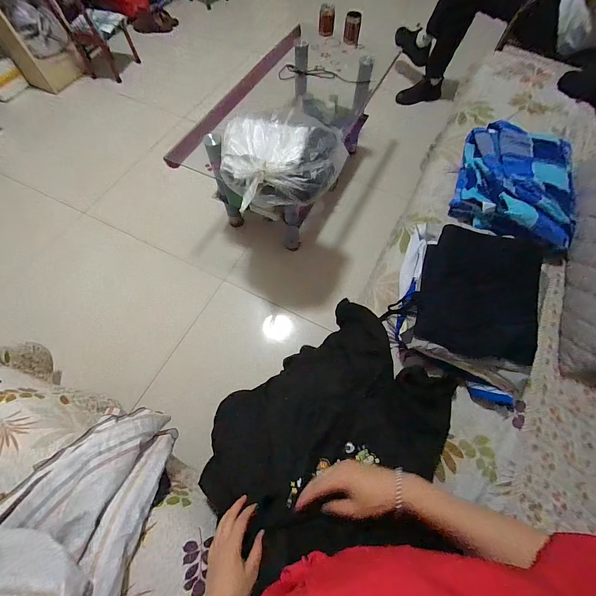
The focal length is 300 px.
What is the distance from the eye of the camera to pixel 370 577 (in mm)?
238

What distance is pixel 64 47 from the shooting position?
188.4 cm

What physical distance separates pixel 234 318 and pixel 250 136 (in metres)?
0.675

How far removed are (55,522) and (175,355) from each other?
674 mm

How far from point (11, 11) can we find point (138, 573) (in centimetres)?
272.7

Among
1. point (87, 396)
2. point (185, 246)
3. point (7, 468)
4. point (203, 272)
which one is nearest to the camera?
point (7, 468)

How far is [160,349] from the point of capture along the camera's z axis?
45.72 inches

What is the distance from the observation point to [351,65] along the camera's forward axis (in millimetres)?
1294

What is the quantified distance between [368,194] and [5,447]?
5.379ft

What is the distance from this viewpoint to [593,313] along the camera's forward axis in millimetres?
660

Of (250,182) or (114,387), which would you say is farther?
(114,387)

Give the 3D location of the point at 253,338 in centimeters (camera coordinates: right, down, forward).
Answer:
(-18.3, 16.7, 122.5)

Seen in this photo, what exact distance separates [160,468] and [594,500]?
872mm

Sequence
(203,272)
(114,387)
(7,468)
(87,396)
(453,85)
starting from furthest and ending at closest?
1. (453,85)
2. (203,272)
3. (114,387)
4. (87,396)
5. (7,468)

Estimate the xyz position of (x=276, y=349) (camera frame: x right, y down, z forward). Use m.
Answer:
(-0.087, 0.211, 1.222)

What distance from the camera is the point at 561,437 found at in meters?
0.630

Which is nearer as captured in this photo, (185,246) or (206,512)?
(206,512)

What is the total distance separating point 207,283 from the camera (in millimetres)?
1295

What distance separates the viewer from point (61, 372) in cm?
111.2

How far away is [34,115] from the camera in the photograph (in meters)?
1.935

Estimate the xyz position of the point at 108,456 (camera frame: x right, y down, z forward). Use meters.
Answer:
(-0.372, 0.311, 0.580)

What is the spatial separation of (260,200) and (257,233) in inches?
19.64
